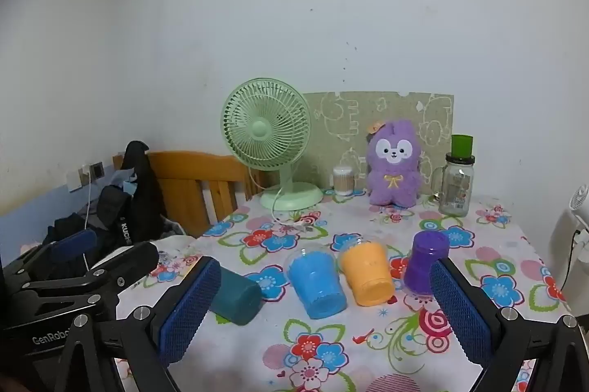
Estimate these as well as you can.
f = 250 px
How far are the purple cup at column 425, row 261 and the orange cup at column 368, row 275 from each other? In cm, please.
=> 8.0 cm
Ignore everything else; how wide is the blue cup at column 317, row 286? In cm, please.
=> 6.0 cm
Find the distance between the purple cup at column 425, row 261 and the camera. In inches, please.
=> 12.1 in
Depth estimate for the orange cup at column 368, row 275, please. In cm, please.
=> 30.5 cm
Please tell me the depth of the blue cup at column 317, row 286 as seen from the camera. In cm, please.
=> 29.0 cm
